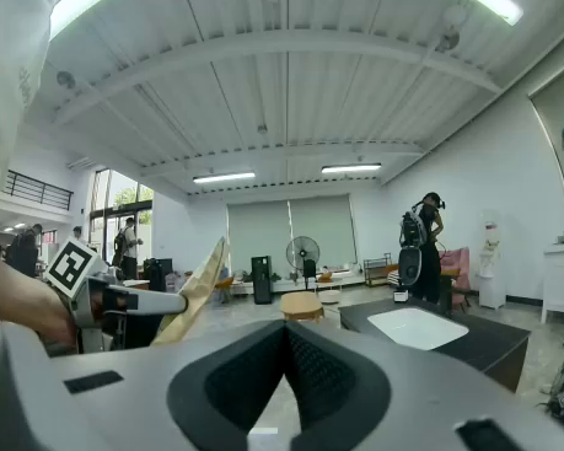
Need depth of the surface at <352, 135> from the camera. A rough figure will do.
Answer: 10 ft
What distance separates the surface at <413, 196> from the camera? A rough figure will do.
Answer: 13 ft
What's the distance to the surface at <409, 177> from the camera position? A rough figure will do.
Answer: 13 ft
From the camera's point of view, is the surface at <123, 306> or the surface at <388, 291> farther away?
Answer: the surface at <388, 291>
